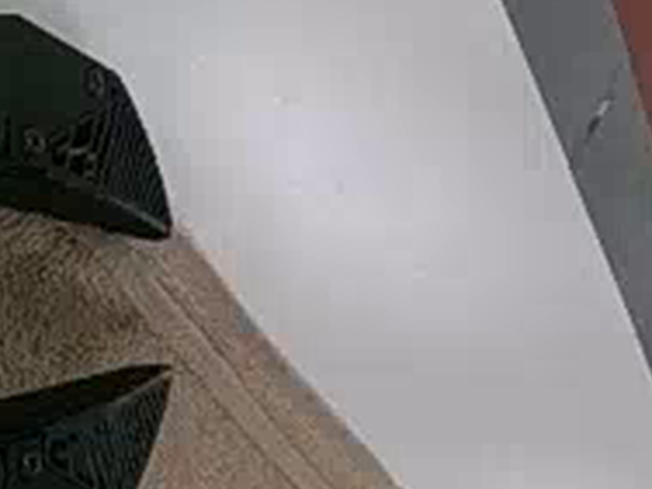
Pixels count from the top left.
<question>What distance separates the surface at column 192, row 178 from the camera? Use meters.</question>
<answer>0.246 meters, roughly.</answer>
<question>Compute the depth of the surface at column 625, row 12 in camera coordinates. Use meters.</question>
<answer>Around 2.085 meters.</answer>
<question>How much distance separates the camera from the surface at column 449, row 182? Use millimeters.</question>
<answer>I'd estimate 326 millimeters.</answer>
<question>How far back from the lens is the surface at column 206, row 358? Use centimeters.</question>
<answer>Approximately 24.0 centimeters.</answer>
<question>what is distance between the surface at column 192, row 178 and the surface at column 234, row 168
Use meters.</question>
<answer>Estimated: 0.016 meters.</answer>
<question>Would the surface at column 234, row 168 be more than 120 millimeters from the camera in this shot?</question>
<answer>Yep.</answer>
